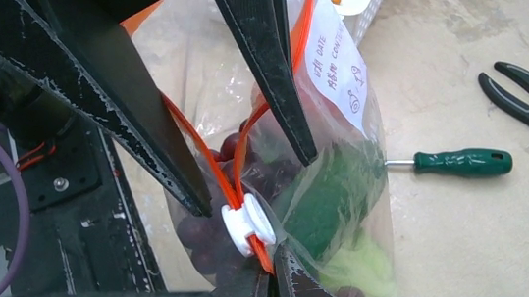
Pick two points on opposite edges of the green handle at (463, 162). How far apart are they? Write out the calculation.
Actual size ≈ 8.5 cm
Edge pixels: (414, 162), (511, 162)
Size in pixels = 511 − 414 = 97 px
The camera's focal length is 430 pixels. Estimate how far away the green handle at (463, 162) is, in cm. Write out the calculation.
Depth = focal length × actual size / size in pixels = 430 × 8.5 / 97 = 37.7 cm
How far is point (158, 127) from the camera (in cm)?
12.6
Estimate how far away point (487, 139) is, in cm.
42.7
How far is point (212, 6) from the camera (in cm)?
54.3
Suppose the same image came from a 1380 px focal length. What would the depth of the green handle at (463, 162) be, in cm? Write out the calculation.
Depth = focal length × actual size / size in pixels = 1380 × 8.5 / 97 = 120.9 cm
